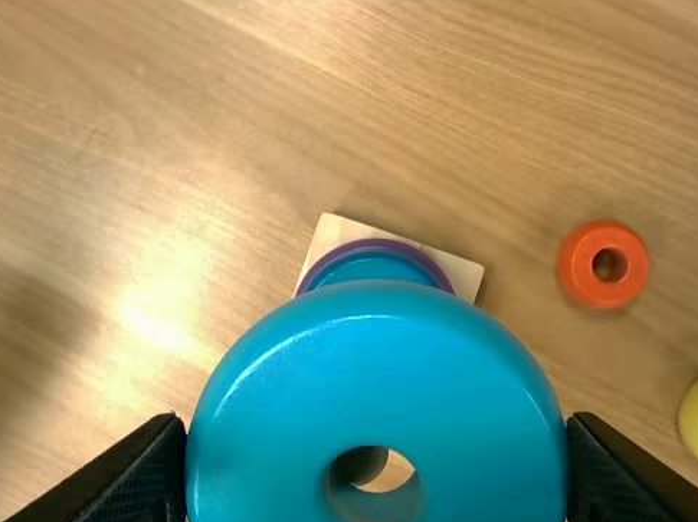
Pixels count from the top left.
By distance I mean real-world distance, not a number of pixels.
- the point at (164, 445) ↔ the point at (59, 226) distance: 25.2 centimeters
- Euclidean the point at (357, 268)–the point at (557, 223): 11.4 centimeters
- the point at (169, 235)/the point at (357, 268) closer to camera: the point at (357, 268)
- camera range to the point at (187, 419): 29.9 centimeters
- the point at (164, 445) vs the point at (59, 226) closest: the point at (164, 445)
- depth order the point at (557, 223) vs the point at (576, 458) - farther: the point at (557, 223)
- range the point at (187, 419) to the point at (576, 458): 24.9 centimeters
